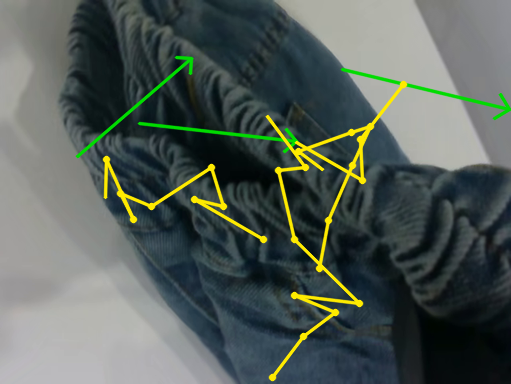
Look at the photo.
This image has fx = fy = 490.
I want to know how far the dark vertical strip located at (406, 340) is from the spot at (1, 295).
203mm
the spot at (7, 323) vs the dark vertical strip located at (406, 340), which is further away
The spot at (7, 323)
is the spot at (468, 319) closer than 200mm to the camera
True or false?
True
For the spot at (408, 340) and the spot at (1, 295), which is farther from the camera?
The spot at (1, 295)
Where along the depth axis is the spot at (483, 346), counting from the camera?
94mm
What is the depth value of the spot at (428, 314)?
104mm
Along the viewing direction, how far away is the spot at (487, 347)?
94mm
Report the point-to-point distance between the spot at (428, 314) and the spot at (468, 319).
8mm
